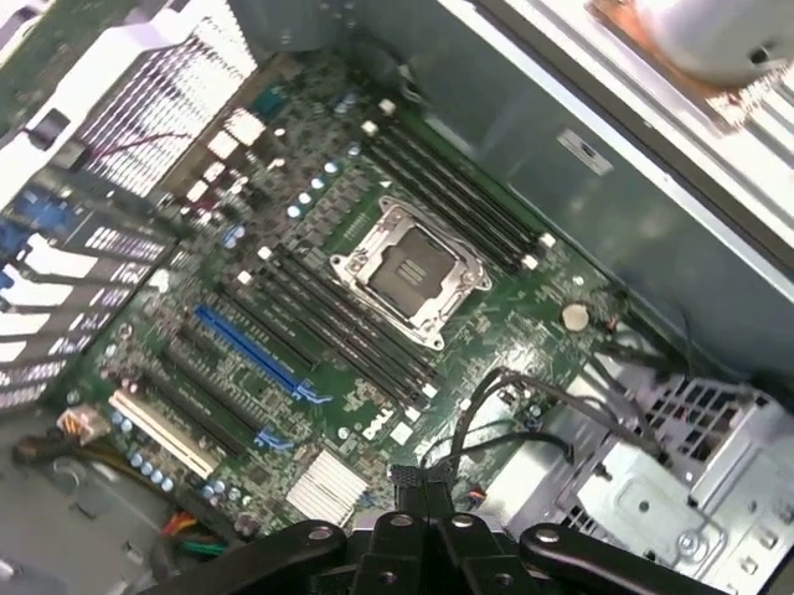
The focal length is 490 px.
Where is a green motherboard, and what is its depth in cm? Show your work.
Pixel: (249, 356)
Endpoints: (230, 519), (465, 159)
Size in the image = √((465 - 230)² + (519 - 159)²) = 430 px
Actual size ≈ 31.2 cm
Distance = focal length · actual size / size in the image = 490 · 31.2 / 430 = 35.6 cm
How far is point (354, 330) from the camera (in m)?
0.349
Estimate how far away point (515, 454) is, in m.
0.364
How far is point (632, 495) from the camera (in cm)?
28.0
